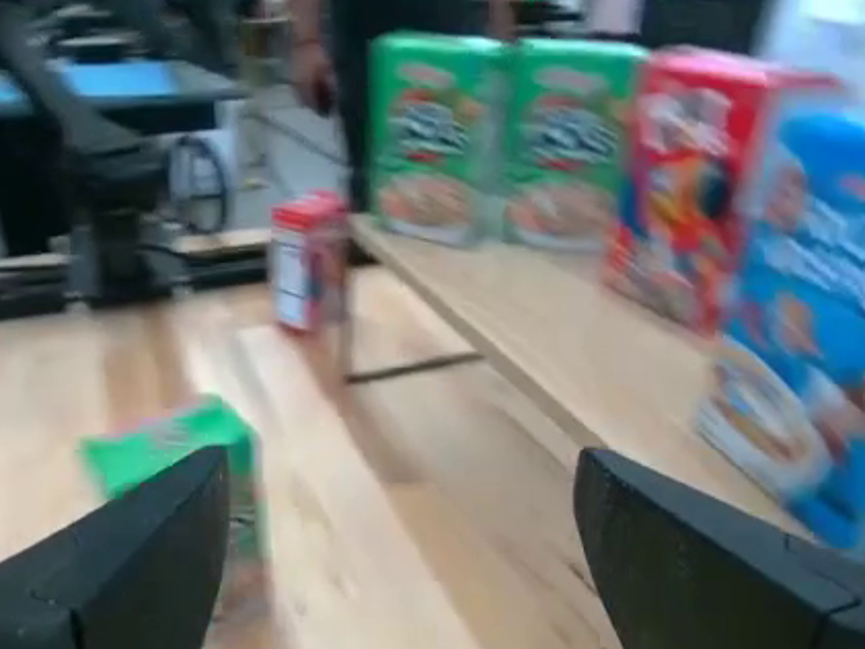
The camera's distance to the green cereal box at column 572, row 74 comes out to 0.388m.
Getting the TCP in line with the green cereal box at column 572, row 74 takes 0.122m to the right and 0.079m up.
